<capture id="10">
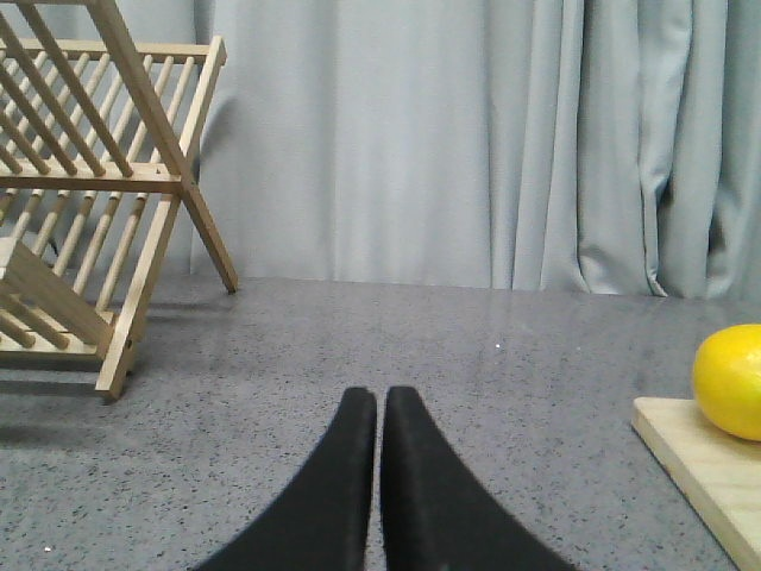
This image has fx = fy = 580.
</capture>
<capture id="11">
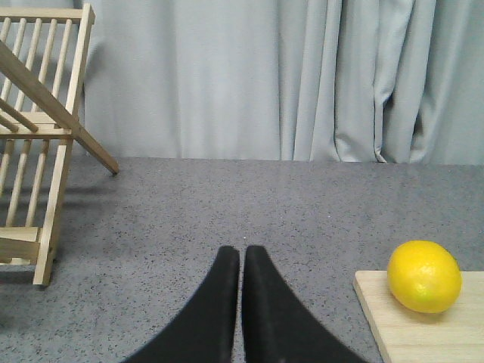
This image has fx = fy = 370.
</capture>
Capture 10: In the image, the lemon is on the right.
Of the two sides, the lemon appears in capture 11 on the right.
